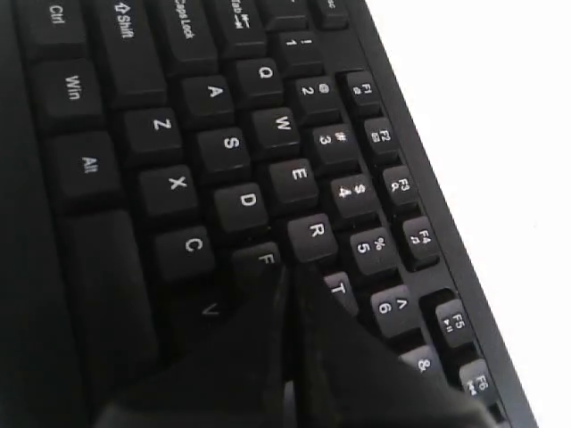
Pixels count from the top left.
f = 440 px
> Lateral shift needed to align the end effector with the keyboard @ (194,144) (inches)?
Left 1 in.
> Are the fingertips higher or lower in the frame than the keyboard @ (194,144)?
Lower.
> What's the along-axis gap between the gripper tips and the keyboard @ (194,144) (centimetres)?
3 cm.
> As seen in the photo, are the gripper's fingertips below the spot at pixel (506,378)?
No.
